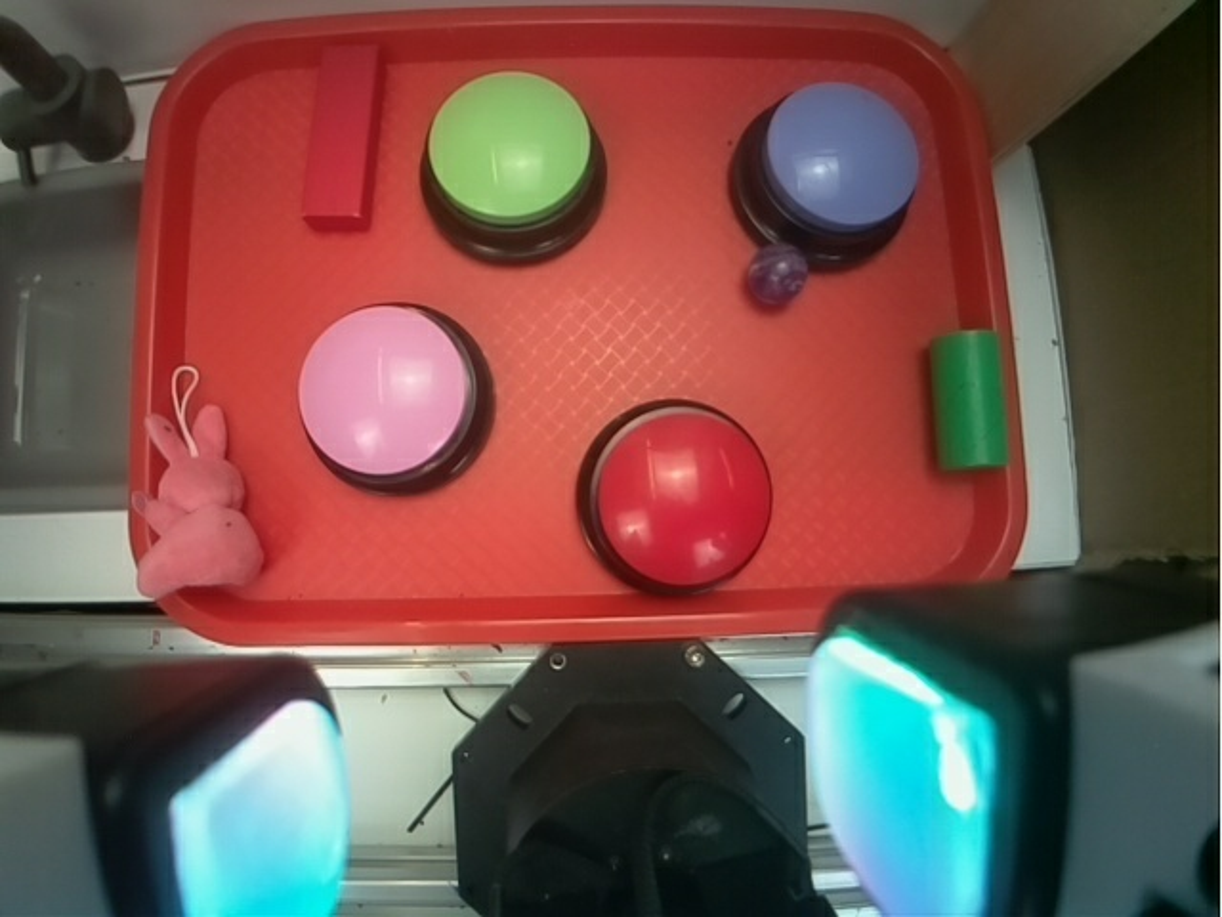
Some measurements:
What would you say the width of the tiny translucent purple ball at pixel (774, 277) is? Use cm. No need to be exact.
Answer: approx. 3 centimetres
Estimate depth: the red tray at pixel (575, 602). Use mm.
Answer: approx. 291 millimetres
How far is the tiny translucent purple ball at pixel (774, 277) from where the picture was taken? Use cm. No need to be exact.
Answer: approx. 28 centimetres
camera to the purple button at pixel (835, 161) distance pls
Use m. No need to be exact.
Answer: approx. 0.27 metres
